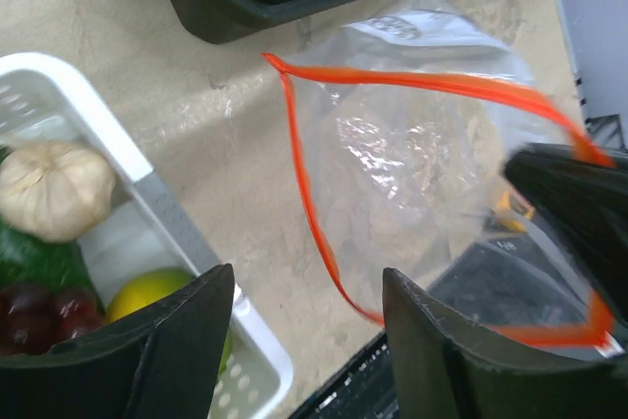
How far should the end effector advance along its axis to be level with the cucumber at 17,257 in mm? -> About 24 millimeters.
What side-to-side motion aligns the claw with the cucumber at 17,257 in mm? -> Left: 145 millimeters.
